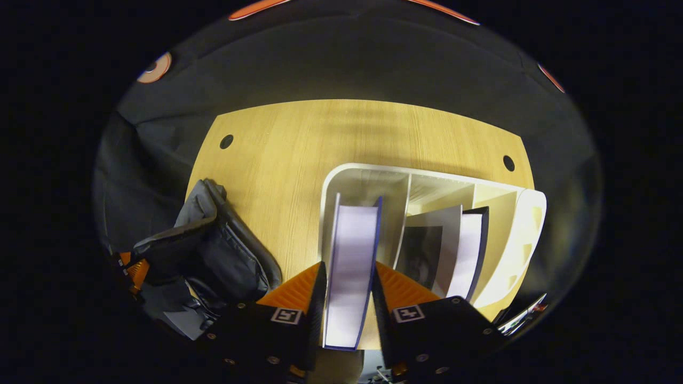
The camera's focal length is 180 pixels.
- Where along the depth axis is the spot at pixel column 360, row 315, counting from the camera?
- The camera is 11.5 centimeters from the spot at pixel column 360, row 315.
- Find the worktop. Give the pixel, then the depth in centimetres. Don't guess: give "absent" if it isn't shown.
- column 299, row 138, 38.4 centimeters
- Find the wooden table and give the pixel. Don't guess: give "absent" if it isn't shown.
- column 299, row 160
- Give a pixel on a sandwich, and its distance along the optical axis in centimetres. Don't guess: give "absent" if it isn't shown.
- absent
